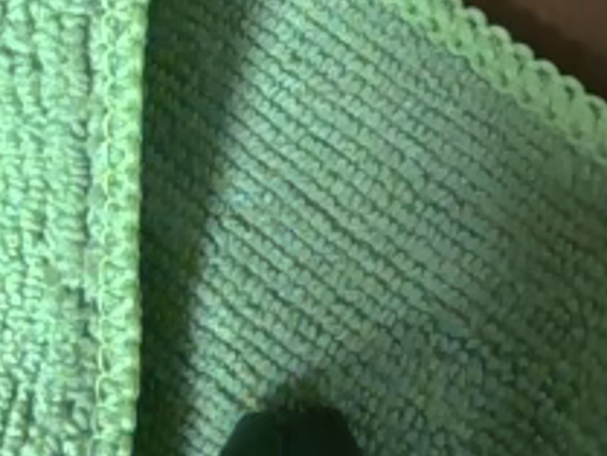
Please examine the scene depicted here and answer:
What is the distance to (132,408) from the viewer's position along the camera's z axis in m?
0.103

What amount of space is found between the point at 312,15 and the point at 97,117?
0.025 metres

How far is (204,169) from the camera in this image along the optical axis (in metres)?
0.101

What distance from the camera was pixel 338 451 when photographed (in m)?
0.085

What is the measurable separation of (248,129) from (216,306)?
1.9cm

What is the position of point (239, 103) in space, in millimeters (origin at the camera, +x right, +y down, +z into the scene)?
(-7, -13, 99)

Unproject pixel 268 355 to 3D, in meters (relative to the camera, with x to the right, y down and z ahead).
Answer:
(-0.004, 0.013, 0.101)

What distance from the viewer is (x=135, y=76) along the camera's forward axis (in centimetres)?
9.7

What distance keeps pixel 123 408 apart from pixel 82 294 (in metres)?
0.013

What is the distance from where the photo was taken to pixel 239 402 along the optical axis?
102mm

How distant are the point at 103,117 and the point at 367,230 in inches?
1.18

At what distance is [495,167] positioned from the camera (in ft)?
0.309

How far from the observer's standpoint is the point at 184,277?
102mm

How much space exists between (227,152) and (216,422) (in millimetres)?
29

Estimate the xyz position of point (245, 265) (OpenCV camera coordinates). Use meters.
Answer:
(-0.006, 0.004, 0.101)

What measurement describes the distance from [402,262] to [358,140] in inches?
0.52

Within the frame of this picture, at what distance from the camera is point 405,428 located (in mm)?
100

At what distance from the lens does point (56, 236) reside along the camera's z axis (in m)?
0.102
